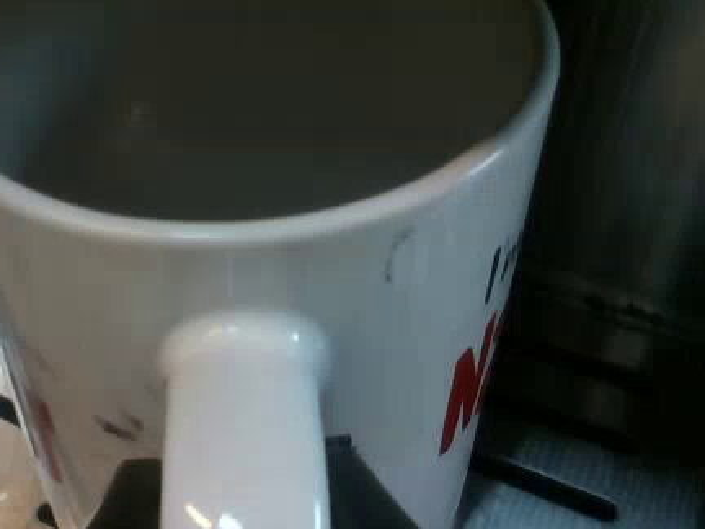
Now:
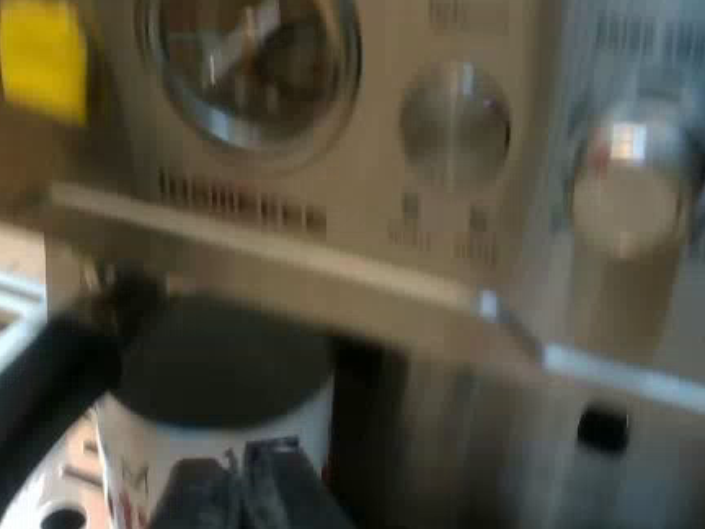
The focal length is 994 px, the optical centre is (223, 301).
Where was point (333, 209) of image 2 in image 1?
out of view
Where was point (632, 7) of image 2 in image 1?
out of view
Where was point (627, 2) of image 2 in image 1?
out of view
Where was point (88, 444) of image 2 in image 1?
out of view
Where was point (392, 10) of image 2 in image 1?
out of view
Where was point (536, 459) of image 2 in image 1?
out of view
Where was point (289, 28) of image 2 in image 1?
out of view
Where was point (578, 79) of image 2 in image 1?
out of view
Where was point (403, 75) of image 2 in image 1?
out of view
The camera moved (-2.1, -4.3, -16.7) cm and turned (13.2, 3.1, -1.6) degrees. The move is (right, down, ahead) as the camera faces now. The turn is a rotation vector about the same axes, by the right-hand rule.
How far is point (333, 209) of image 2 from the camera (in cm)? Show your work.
Same point in image 1: out of view, so can't triangulate
Depth by eye ≈ 20.7 cm
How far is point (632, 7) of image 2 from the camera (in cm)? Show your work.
Same point in image 1: out of view, so can't triangulate
Depth by eye ≈ 15.9 cm
